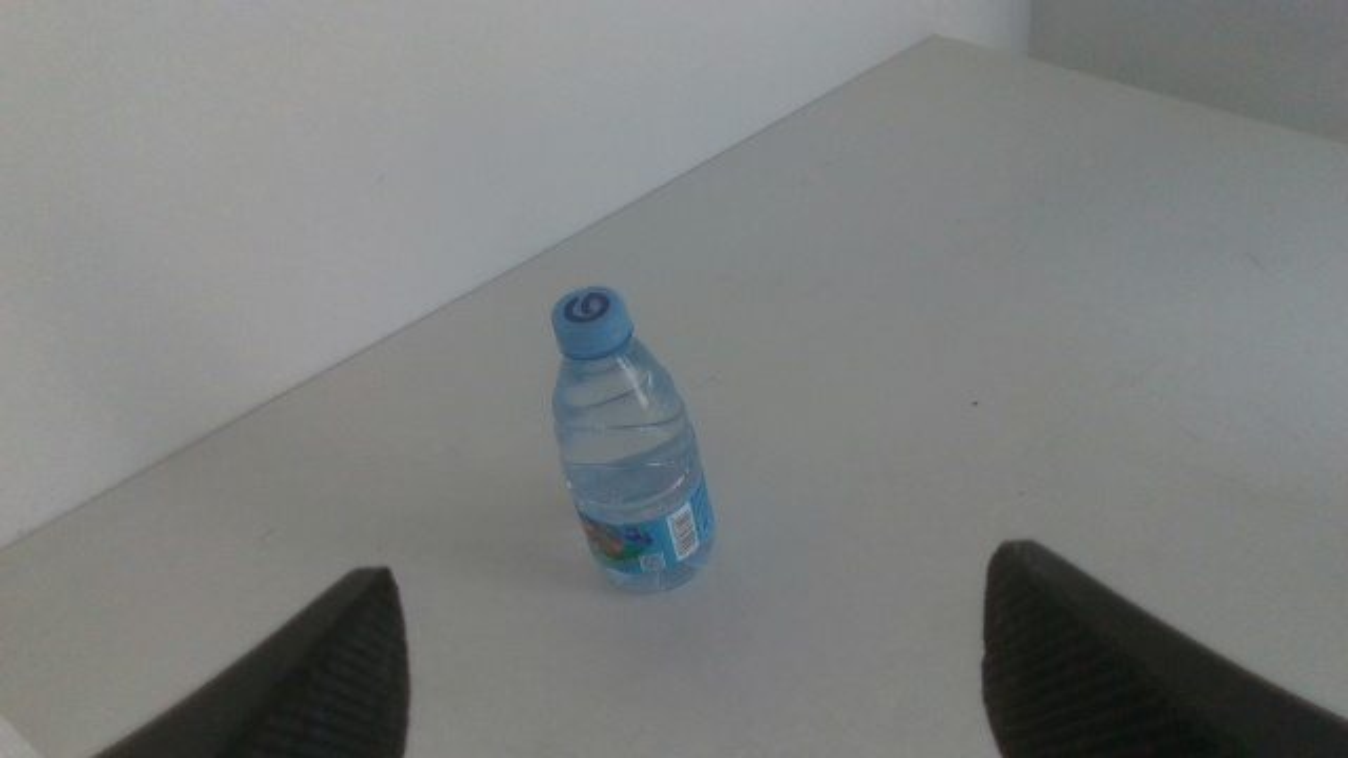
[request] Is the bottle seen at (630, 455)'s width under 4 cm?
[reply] No
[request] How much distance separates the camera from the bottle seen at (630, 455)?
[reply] Approximately 16.3 in
